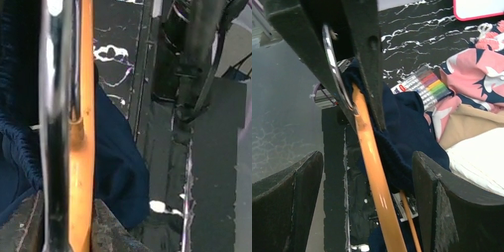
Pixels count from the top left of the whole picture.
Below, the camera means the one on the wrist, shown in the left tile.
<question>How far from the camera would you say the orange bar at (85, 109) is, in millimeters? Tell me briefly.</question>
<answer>The camera sees the orange bar at (85, 109) at a depth of 117mm.</answer>
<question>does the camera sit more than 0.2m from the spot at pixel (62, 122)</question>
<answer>No</answer>
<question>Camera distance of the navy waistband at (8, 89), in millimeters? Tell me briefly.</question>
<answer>Looking through the camera, the navy waistband at (8, 89) is about 170mm away.</answer>
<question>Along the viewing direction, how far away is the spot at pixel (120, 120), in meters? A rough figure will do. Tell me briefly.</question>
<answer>From the lens, the spot at pixel (120, 120) is about 0.50m away.</answer>
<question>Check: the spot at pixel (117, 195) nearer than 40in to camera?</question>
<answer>Yes</answer>
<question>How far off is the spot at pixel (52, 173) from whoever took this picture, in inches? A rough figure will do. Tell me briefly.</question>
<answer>Relative to the camera, the spot at pixel (52, 173) sits at a depth of 4in.</answer>
